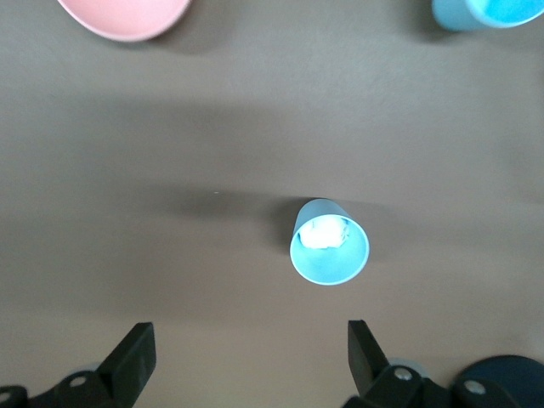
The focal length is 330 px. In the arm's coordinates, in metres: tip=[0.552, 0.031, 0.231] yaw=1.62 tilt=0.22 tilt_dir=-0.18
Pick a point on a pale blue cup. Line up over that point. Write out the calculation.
Pale blue cup: at (329, 265)
Where the gripper would land: (272, 191)
Error right in the image ≈ 0.065 m
Error up in the image ≈ -0.070 m
Image right, in the arm's axes = (cos(yaw), sin(yaw)) = (cos(1.62), sin(1.62)) = (-0.049, 0.999)
Image up, in the arm's axes = (-sin(yaw), cos(yaw)) = (-0.999, -0.049)
Move = error right * image right + error up * image up = 0.065 * (-0.049, 0.999) + (-0.070) * (-0.999, -0.049) = (0.067, 0.068) m
New position = tip + move = (0.552, 0.031) + (0.067, 0.068) = (0.619, 0.099) m
Distance to move = sqrt(0.067^2 + 0.068^2) = 0.095 m
Lined up before moving (within 0.02 m)? 0.095 >= 0.02, so no
